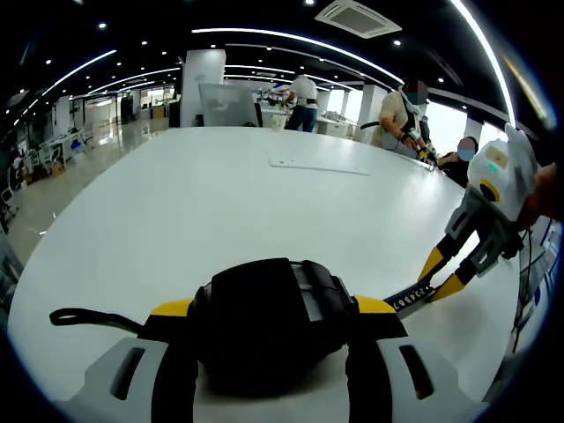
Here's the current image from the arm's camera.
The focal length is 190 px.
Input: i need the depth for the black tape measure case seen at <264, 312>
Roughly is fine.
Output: 0.07 m
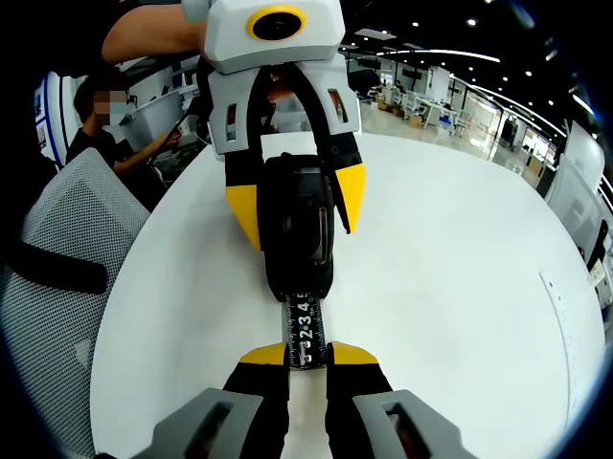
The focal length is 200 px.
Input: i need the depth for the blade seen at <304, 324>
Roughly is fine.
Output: 0.12 m
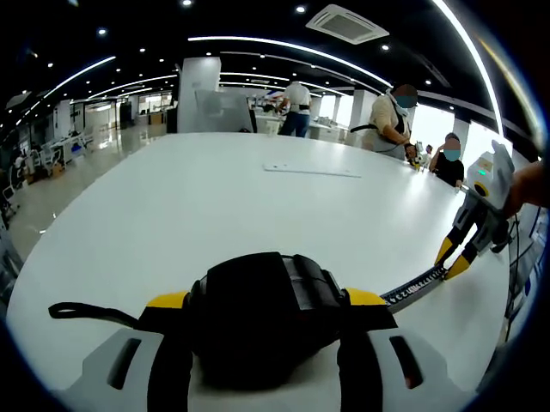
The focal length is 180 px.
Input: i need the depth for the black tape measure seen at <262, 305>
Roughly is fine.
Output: 0.07 m
